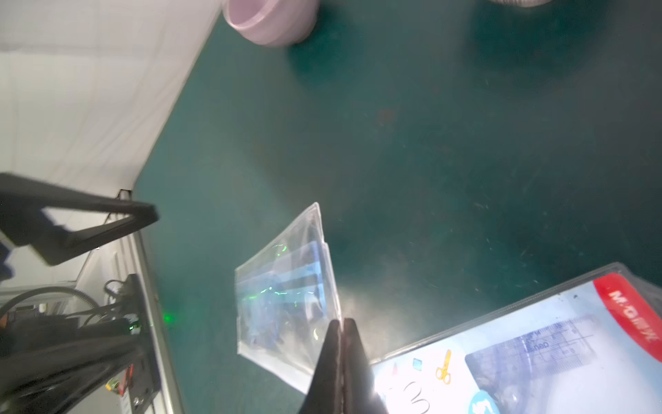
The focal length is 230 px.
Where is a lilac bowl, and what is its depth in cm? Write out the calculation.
Position in the image: (274, 23)
Endpoints: (228, 23), (314, 23)
Size in pixels = 314 - 228 = 86 px
Real size ≈ 9.7 cm
Depth = focal length × real size / size in pixels = 230 × 9.7 / 86 = 25.9 cm
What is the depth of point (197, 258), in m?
0.339
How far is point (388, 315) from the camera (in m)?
0.189
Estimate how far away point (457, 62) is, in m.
0.196
